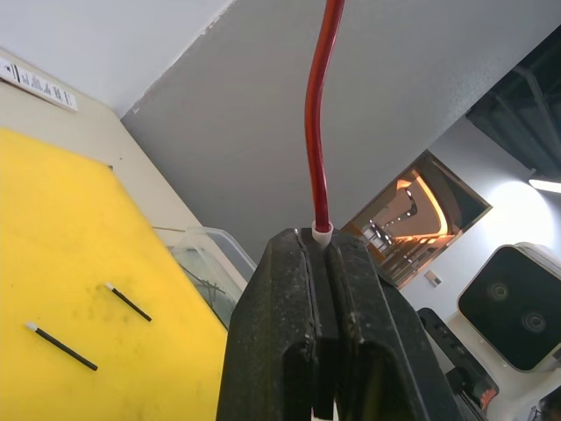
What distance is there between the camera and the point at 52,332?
0.735 ft

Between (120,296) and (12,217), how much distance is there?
105 mm

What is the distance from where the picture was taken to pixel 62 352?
221mm

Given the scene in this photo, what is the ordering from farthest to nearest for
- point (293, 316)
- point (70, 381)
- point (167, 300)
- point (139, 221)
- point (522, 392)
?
1. point (139, 221)
2. point (167, 300)
3. point (70, 381)
4. point (522, 392)
5. point (293, 316)

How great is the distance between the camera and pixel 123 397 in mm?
230

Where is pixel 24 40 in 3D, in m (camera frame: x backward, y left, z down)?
(-0.564, 0.421, -0.284)

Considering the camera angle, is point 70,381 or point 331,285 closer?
point 331,285

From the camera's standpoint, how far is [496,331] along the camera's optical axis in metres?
0.162

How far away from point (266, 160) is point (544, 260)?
693 mm

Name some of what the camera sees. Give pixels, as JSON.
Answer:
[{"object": "red stem", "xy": [314, 131]}]

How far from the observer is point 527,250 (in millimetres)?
167

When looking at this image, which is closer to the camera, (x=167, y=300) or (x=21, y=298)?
(x=21, y=298)

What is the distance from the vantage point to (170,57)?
78.9 cm

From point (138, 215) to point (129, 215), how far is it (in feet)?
0.068

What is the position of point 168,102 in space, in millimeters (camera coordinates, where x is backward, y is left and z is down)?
(-804, 262, -259)

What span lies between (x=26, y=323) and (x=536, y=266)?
0.287 meters

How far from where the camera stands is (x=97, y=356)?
0.782 feet

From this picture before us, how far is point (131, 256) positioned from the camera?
36.7 cm
